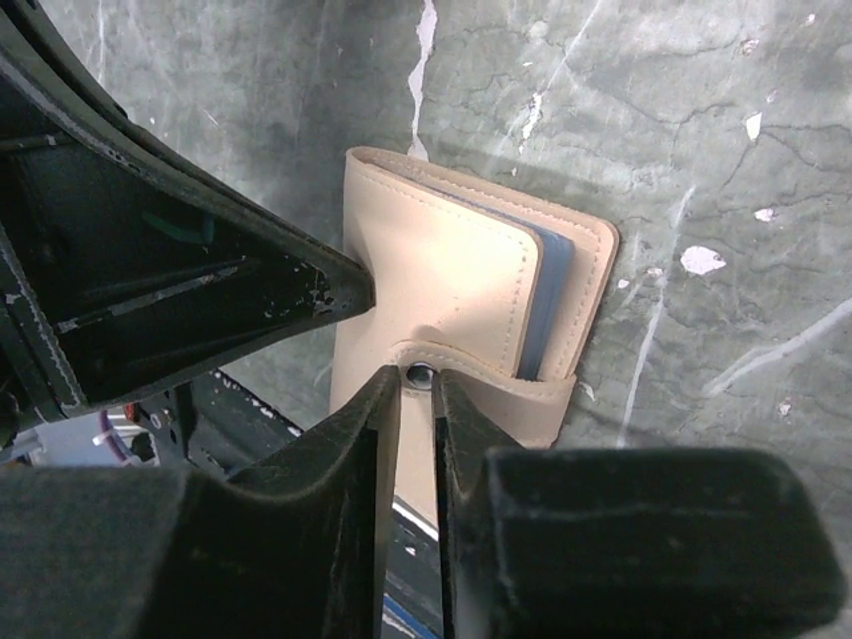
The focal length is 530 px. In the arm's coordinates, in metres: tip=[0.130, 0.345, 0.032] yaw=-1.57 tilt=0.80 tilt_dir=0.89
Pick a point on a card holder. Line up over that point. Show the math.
Card holder: pixel (454, 269)
Going straight down, the gripper lands at: (426, 374)
Error right in the picture ~ 0.006 m
Error up in the picture ~ 0.032 m
Picture right, in the arm's axes = (cos(yaw), sin(yaw)) = (cos(-1.57), sin(-1.57)) = (0.001, -1.000)
Picture up, in the arm's axes = (-sin(yaw), cos(yaw)) = (1.000, 0.001)
Move = error right * picture right + error up * picture up = 0.006 * (0.001, -1.000) + 0.032 * (1.000, 0.001) = (0.032, -0.006) m
Target = tip + move = (0.130, 0.345) + (0.032, -0.006) = (0.162, 0.339) m
Distance to move = sqrt(0.032**2 + (-0.006)**2) = 0.033 m
Lined up to begin with (within 0.02 m)? 0.033 >= 0.02, so no
